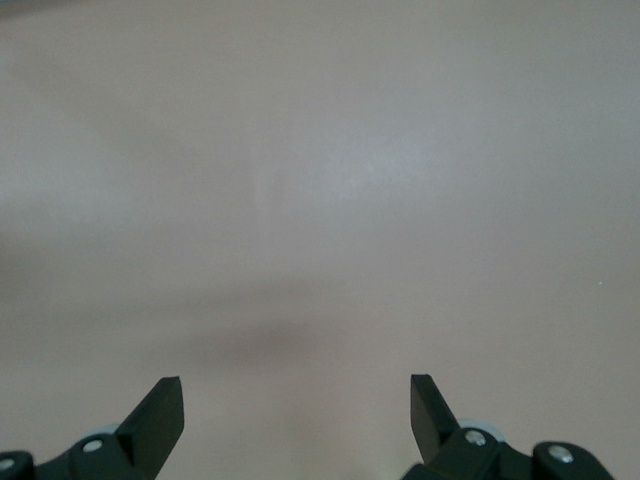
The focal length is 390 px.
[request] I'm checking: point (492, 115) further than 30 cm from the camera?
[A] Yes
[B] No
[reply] [A]
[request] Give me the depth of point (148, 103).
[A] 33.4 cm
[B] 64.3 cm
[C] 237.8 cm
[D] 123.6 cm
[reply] [B]
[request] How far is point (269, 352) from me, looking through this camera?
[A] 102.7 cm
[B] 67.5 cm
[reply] [B]
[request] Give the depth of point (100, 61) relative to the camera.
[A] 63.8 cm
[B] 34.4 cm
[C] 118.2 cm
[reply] [A]
